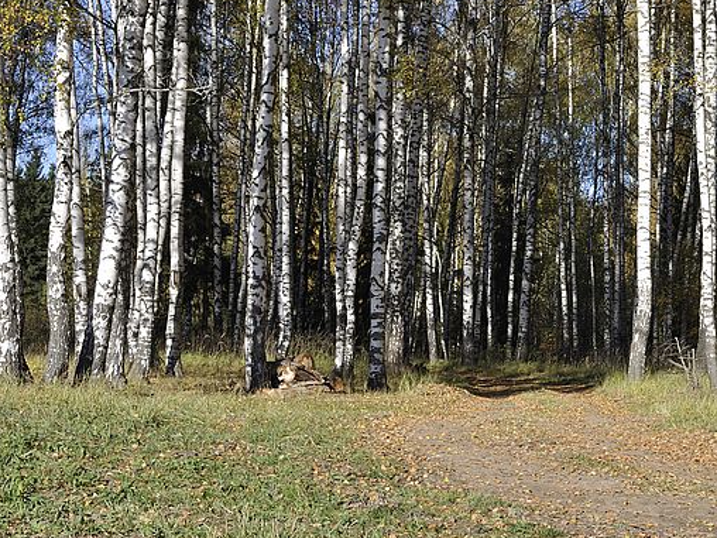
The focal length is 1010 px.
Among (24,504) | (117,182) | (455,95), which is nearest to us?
(24,504)

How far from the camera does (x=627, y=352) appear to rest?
87.8 ft

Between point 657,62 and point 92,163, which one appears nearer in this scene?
point 657,62

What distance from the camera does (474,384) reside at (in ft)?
67.7

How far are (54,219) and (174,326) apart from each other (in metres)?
3.80

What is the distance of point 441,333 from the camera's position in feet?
92.9

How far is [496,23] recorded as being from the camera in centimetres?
2486

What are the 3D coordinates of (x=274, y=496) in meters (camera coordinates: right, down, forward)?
(-0.65, 1.76, 8.11)

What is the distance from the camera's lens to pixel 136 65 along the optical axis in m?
13.8

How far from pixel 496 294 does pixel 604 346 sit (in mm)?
8678

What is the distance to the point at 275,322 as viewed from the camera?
85.9 feet

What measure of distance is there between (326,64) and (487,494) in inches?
869

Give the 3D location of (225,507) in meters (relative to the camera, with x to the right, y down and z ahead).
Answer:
(-0.97, 1.74, 7.64)

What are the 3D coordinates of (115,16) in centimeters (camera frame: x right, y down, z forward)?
(-424, -442, 1772)

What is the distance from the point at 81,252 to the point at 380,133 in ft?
16.8

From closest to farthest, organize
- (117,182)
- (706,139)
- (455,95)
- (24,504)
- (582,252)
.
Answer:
1. (24,504)
2. (117,182)
3. (706,139)
4. (455,95)
5. (582,252)

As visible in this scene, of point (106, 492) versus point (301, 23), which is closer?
point (106, 492)

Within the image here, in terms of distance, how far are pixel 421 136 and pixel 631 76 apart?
380 inches

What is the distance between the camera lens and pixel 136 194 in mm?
17489

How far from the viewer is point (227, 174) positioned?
3654cm

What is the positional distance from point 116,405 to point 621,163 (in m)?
17.0

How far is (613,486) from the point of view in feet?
30.7
